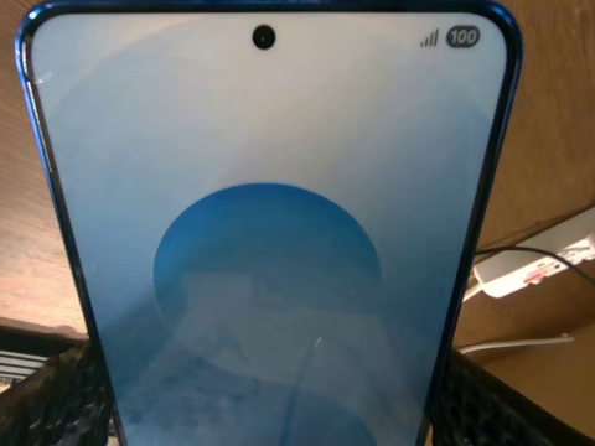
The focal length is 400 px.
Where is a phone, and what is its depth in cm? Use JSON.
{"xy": [270, 135], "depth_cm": 6.4}
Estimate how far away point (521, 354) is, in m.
0.723
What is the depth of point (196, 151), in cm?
6.6
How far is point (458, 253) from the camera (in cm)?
7.2
